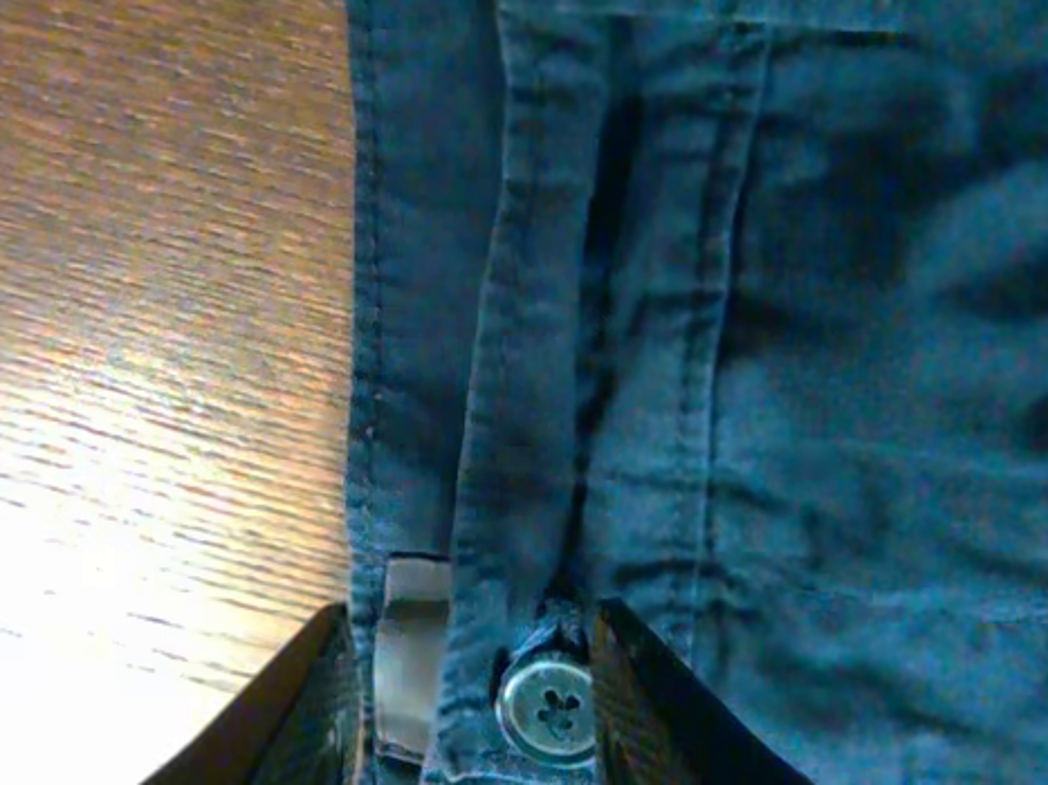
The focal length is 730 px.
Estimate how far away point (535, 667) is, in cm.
11.0
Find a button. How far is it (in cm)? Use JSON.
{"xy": [546, 700], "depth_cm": 11.2}
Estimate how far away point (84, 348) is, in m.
0.111
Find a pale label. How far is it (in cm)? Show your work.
Location: (414, 631)
Endpoints: (374, 653), (441, 663)
Size in the image = sqrt((441 - 374)^2 + (663 - 653)^2) = 68 px
Actual size: about 1.0 cm
Distance = focal length * actual size / size in the image = 730 * 1.0 / 68 = 10.7 cm
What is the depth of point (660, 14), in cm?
9.0
